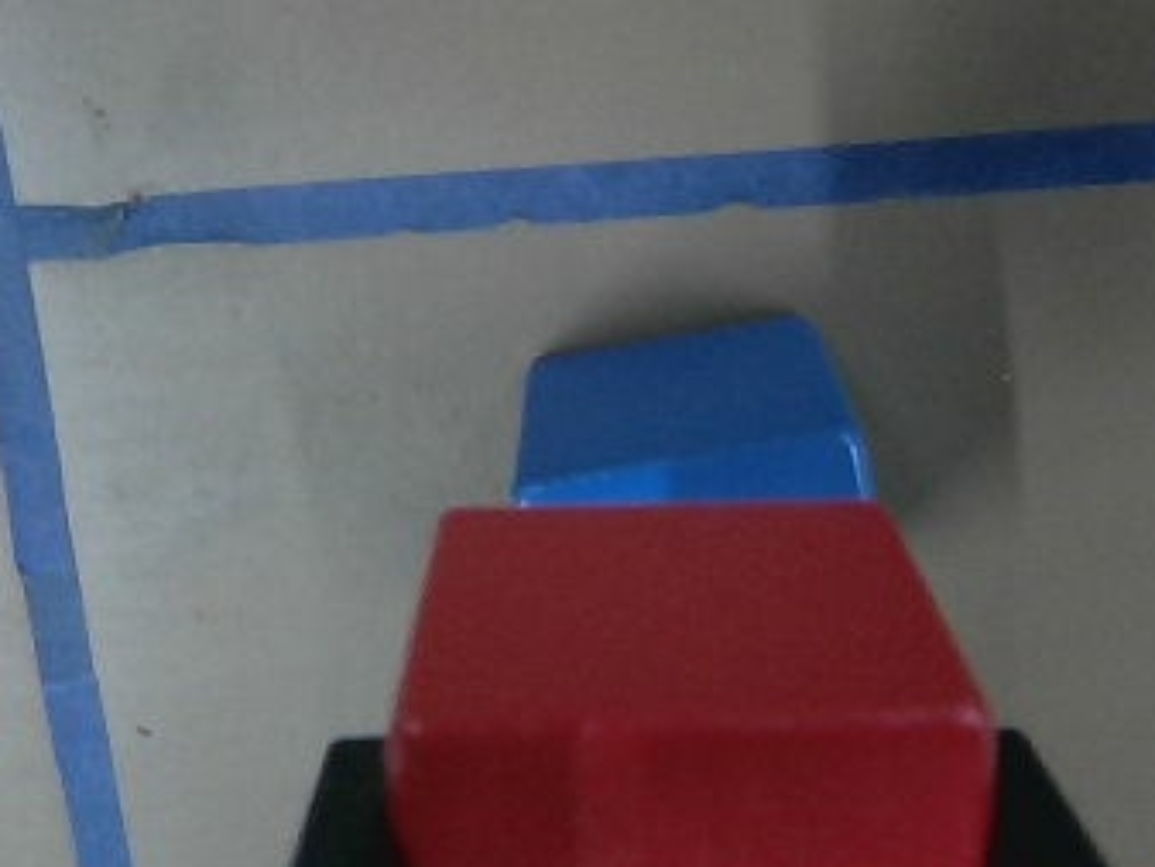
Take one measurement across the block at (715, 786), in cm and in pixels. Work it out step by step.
Real size ≈ 5.1 cm
Edges: (392, 786), (992, 786)
Apparent size = 992 - 392 = 600 px
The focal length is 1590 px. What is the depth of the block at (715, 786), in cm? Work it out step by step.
Distance = focal length × real size / apparent size = 1590 × 5.1 / 600 = 13.5 cm
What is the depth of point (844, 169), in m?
0.258
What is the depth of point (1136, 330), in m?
0.265
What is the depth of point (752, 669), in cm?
14.1
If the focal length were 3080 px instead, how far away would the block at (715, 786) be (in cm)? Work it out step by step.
Distance = focal length × real size / apparent size = 3080 × 5.1 / 600 = 26.2 cm
